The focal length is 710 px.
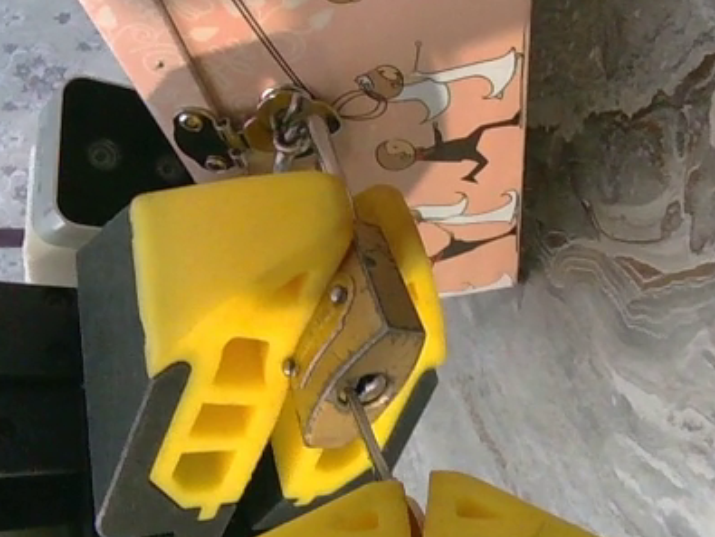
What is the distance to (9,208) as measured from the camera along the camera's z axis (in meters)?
0.64

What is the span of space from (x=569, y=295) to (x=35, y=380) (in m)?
0.15

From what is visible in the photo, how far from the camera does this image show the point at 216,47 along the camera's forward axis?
136 millimetres

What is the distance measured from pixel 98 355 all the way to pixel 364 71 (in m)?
0.07

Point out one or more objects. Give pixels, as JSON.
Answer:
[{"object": "thin silvery metal key", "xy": [373, 451]}]

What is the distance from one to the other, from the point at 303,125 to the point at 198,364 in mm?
61

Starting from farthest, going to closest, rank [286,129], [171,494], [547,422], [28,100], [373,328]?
[28,100] > [547,422] > [286,129] > [171,494] > [373,328]

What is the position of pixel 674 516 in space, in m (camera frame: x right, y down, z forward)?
(0.075, 0.059, 0.163)

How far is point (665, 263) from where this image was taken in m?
0.16

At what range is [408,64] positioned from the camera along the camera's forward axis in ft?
0.48

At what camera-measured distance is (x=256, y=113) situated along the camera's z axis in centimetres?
14.8

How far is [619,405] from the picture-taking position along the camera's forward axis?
0.19 m

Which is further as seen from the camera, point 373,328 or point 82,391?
point 82,391

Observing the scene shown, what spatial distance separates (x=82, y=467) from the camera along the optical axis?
14.8 cm

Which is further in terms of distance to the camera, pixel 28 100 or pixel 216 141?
pixel 28 100

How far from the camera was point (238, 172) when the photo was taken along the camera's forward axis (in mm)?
160

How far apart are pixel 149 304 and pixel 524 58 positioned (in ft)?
0.30

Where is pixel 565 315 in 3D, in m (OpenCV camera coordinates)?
(0.065, 0.015, 0.218)
